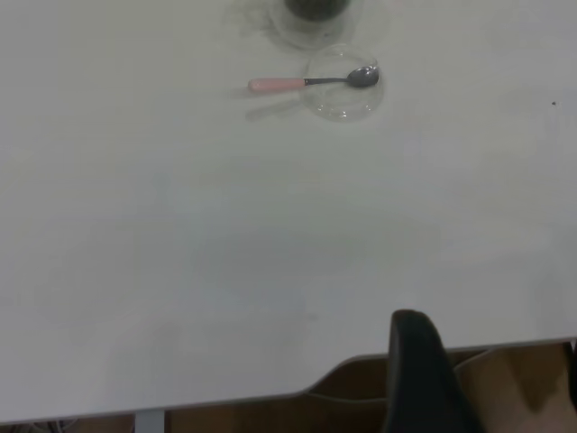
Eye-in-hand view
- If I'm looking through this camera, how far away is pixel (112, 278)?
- 48.3 cm
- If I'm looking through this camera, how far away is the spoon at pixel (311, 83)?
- 57.1 cm
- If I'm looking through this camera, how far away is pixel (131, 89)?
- 56.7 cm
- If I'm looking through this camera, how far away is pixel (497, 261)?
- 50.0 cm
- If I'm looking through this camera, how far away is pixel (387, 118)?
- 56.1 cm
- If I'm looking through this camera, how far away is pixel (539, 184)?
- 53.3 cm
